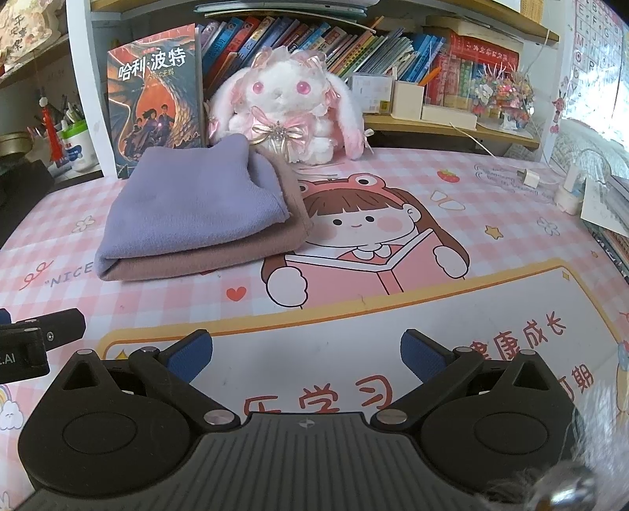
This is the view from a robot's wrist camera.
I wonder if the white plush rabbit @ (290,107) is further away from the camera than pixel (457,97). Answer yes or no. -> no
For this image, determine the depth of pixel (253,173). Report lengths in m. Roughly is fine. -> 0.29 m
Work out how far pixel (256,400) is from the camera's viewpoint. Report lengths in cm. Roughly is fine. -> 17 cm
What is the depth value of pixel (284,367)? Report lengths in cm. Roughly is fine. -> 19 cm
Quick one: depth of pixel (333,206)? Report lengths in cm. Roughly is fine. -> 33 cm
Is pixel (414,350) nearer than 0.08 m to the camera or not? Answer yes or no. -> no
